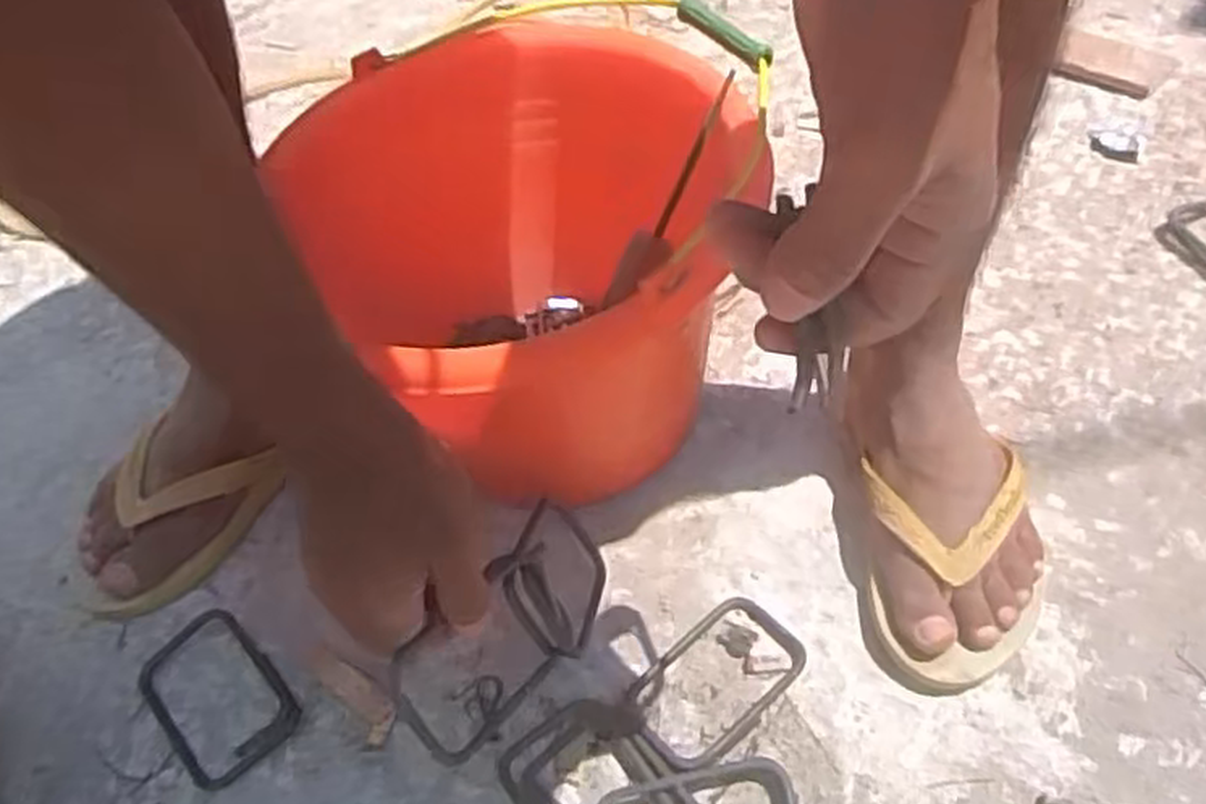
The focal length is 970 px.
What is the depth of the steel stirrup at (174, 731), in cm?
56.6
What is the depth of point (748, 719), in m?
0.540
